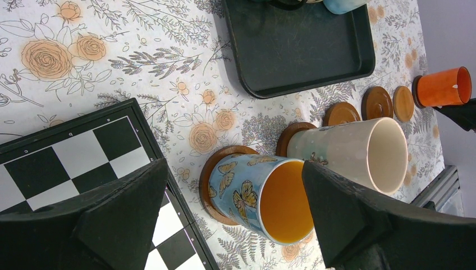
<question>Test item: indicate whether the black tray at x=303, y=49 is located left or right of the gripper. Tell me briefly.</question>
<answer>Right, that's it.</answer>
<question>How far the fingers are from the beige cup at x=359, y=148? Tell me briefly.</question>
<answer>I'd put it at 183 mm.</answer>
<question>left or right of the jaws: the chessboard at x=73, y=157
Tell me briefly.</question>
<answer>Hmm, left.</answer>
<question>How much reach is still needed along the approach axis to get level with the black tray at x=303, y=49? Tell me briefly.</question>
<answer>Roughly 308 mm.</answer>
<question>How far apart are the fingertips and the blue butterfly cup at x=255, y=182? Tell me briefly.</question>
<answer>About 82 mm from the blue butterfly cup at x=255, y=182.</answer>
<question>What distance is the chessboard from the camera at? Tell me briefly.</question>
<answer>Roughly 228 mm from the viewpoint.</answer>
